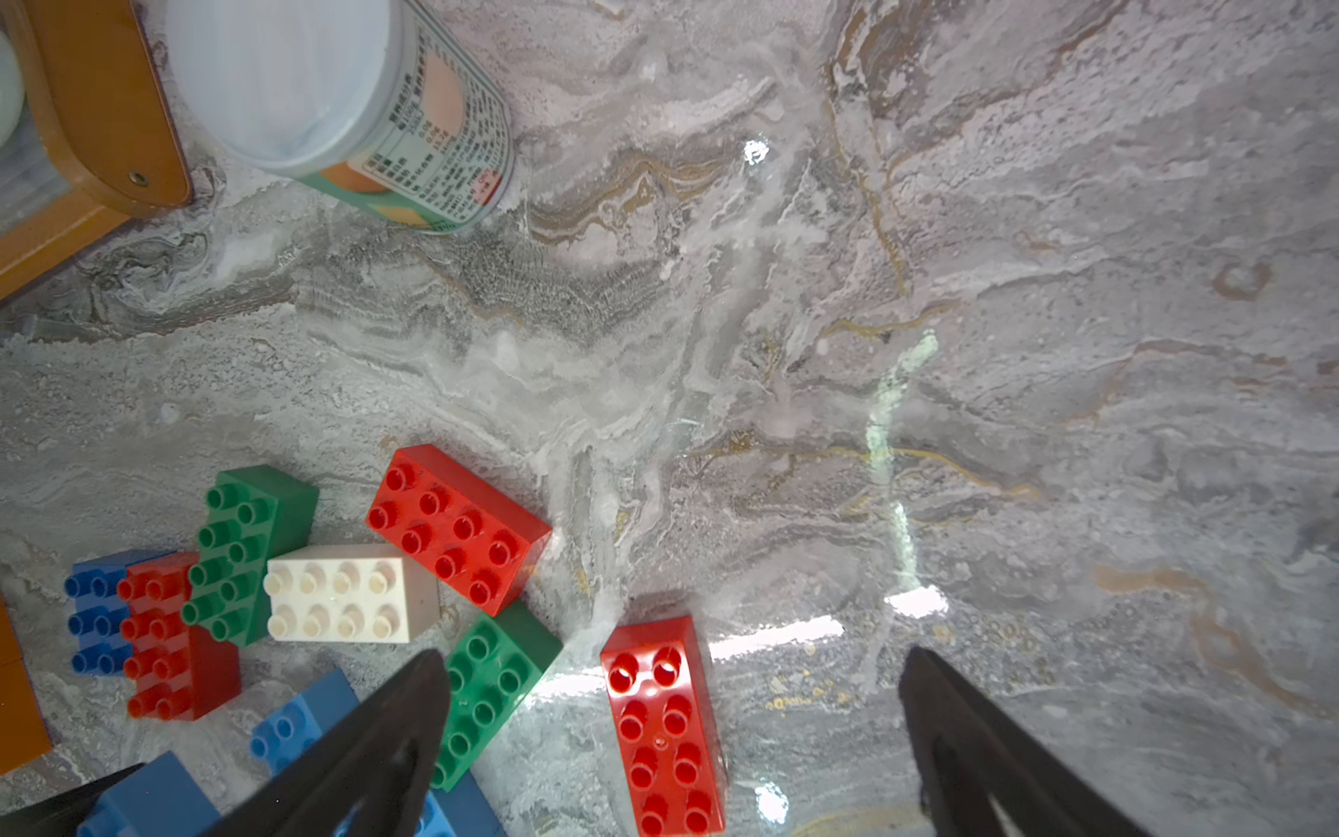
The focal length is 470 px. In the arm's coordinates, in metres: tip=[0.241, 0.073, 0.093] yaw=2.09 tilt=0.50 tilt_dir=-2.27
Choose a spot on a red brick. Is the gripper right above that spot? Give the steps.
Red brick: pixel (667, 724)
Spot straight below the gripper: (714, 554)
Error right in the picture ≈ -0.013 m
Error up in the picture ≈ -0.049 m
Picture right, in the arm's axes = (cos(yaw), sin(yaw)) = (cos(2.09), sin(2.09)) = (-0.496, 0.868)
Picture up, in the arm's axes = (-sin(yaw), cos(yaw)) = (-0.868, -0.496)
Move = error right * picture right + error up * picture up = -0.013 * (-0.496, 0.868) + (-0.049) * (-0.868, -0.496) = (0.049, 0.013) m
New position = tip + move = (0.241, 0.073) + (0.049, 0.013) = (0.290, 0.086) m
Distance to move = sqrt(0.049^2 + 0.013^2) = 0.051 m
Lined up (within 0.02 m)? 0.051 >= 0.02, so no
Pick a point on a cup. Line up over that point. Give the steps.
Cup: pixel (326, 93)
Spot straight below the gripper: (714, 554)
Error right in the picture ≈ -0.094 m
Error up in the picture ≈ 0.128 m
Picture right, in the arm's axes = (cos(yaw), sin(yaw)) = (cos(2.09), sin(2.09)) = (-0.496, 0.868)
Picture up, in the arm's axes = (-sin(yaw), cos(yaw)) = (-0.868, -0.496)
Move = error right * picture right + error up * picture up = -0.094 * (-0.496, 0.868) + 0.128 * (-0.868, -0.496) = (-0.064, -0.145) m
New position = tip + move = (0.241, 0.073) + (-0.064, -0.145) = (0.177, -0.072) m
Distance to move = sqrt((-0.064)^2 + (-0.145)^2) = 0.158 m
Lined up already (within 0.02 m)? 0.158 >= 0.02, so no
